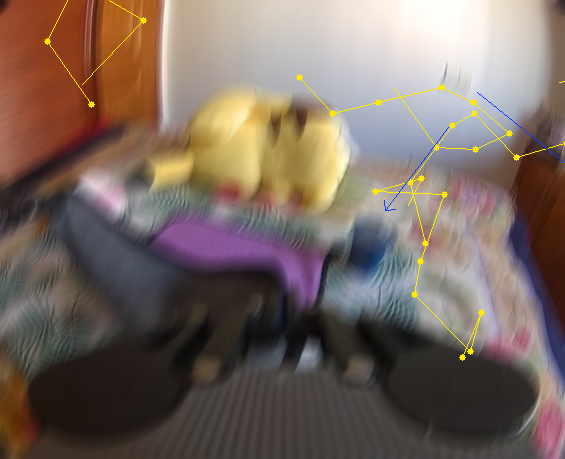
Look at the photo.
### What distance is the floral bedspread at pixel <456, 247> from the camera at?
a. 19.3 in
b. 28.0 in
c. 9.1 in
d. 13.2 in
a.

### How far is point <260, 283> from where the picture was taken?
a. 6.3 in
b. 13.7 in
a.

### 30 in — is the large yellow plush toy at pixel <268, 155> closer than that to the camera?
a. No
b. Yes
b.

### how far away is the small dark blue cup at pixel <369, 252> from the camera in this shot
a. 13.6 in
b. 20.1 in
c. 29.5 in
a.

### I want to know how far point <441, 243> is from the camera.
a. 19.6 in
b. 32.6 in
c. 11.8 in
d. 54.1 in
a.

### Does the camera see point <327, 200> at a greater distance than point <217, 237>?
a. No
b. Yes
b.

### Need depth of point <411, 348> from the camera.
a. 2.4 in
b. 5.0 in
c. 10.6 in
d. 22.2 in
a.

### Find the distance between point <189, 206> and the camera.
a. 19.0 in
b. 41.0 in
a.

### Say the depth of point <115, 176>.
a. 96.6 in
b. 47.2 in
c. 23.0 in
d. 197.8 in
c.

